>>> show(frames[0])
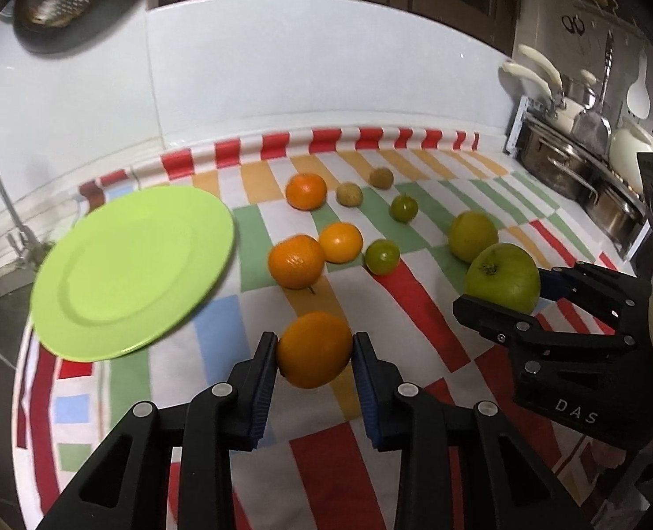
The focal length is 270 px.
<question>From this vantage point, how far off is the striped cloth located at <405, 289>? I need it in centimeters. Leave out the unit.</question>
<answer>20.7</answer>
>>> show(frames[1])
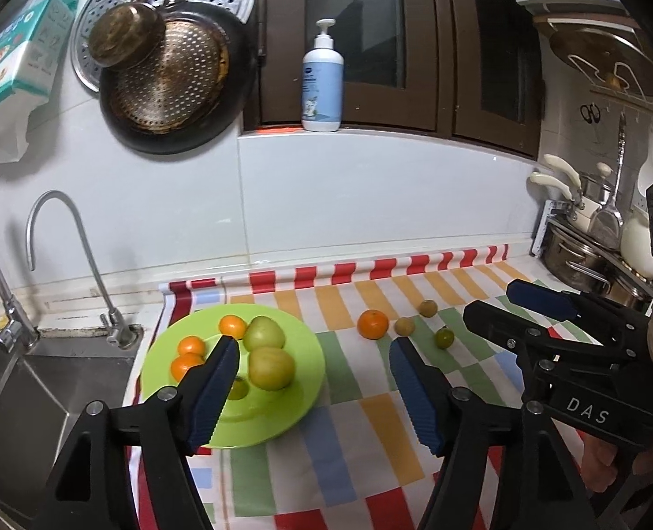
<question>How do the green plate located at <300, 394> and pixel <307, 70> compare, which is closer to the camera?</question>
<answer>green plate located at <300, 394></answer>
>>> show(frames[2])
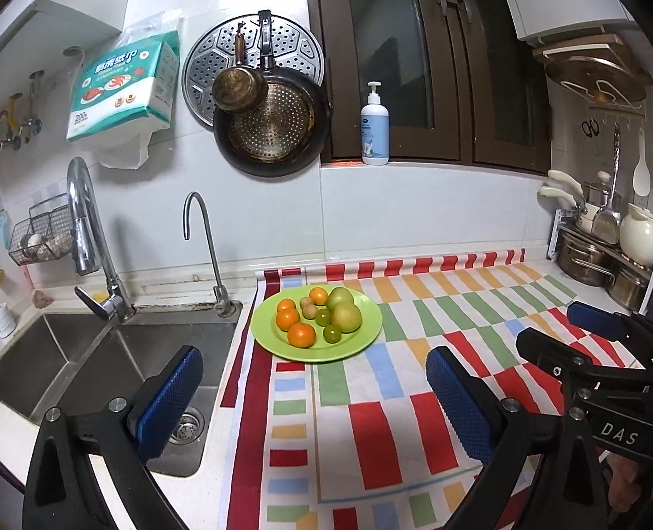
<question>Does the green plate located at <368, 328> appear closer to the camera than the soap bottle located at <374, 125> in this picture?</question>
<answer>Yep</answer>
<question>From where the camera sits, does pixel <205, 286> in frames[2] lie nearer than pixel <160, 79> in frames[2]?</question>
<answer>Nope</answer>
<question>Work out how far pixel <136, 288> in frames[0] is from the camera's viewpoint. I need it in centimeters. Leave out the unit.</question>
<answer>18.0</answer>
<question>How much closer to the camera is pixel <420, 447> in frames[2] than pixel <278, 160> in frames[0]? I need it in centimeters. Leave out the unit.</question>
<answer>12.0</answer>
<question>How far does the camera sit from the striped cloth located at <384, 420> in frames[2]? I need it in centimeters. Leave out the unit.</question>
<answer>27.5</answer>
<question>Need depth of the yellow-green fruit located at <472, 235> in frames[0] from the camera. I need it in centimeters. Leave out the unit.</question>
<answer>20.7</answer>
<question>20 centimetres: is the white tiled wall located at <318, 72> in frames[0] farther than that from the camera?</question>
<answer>Yep</answer>
